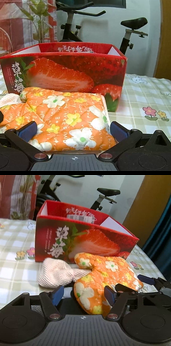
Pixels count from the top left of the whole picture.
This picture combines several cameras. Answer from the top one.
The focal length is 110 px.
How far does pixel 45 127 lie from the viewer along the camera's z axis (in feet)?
0.45

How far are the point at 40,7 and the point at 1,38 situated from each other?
16.80 inches

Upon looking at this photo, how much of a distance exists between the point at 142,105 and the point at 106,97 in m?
0.12

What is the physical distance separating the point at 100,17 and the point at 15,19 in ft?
3.01

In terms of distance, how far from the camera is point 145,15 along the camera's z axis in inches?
35.86

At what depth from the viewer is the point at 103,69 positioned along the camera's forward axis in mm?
208

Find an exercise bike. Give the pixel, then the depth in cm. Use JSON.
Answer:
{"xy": [134, 23], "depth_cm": 74.4}

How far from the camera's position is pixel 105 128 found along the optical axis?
0.482 ft

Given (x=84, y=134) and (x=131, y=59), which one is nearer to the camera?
(x=84, y=134)

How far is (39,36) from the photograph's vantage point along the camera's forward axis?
31.40 inches

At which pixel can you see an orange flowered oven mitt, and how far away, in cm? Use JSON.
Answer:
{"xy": [63, 116], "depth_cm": 15.3}

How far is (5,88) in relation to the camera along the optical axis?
0.34 m

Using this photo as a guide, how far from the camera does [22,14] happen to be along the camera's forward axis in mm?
576

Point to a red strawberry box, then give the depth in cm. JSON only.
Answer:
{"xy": [63, 72], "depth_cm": 22.2}

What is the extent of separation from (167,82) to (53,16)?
1.01 metres

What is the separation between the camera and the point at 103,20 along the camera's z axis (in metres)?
1.12

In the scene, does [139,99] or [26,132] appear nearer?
[26,132]

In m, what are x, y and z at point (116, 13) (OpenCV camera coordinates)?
(0.358, -0.802, 1.033)

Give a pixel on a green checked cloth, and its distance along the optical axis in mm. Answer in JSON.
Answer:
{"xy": [154, 99], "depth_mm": 301}

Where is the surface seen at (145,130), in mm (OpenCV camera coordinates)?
(126, 89, 196)

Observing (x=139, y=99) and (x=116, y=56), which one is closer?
(x=116, y=56)
